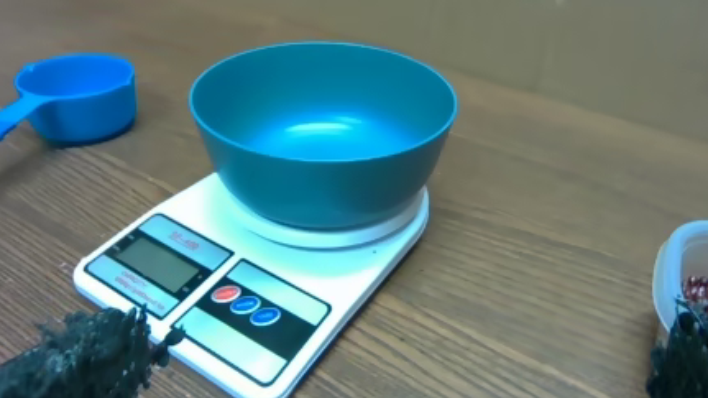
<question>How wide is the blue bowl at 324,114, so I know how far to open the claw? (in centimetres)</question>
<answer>13.4 cm.</answer>
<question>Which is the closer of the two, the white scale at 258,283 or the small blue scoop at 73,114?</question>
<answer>The white scale.</answer>
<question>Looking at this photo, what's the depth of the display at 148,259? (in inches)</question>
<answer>12.4 in.</answer>
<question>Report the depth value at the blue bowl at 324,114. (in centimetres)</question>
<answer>42.0 cm.</answer>
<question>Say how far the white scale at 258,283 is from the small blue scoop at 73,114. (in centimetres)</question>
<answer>23.8 cm.</answer>
